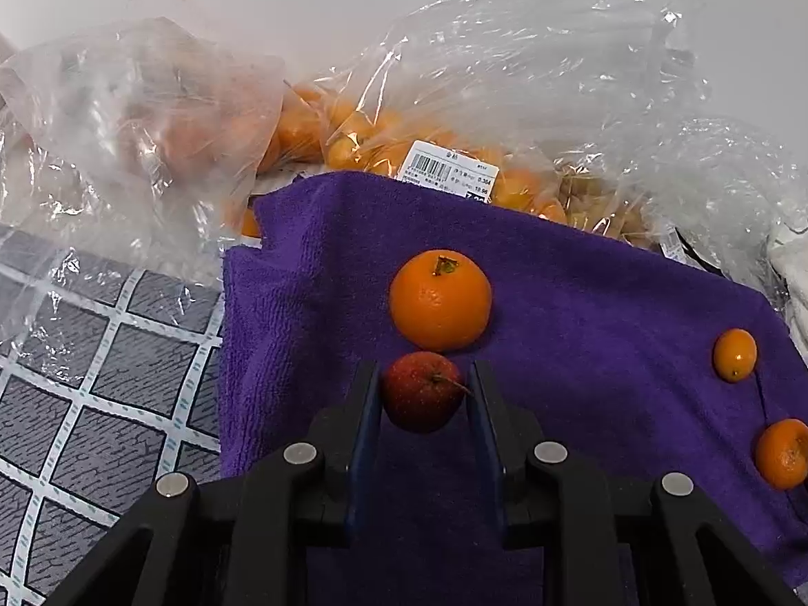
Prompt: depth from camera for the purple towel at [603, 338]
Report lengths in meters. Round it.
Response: 0.21 m.

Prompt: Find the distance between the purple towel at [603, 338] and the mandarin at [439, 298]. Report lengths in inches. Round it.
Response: 4 in.

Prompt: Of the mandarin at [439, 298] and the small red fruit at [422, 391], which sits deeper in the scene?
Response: The mandarin.

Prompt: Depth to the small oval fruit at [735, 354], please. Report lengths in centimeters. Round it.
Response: 21 cm.

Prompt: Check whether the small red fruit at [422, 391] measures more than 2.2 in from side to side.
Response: No.

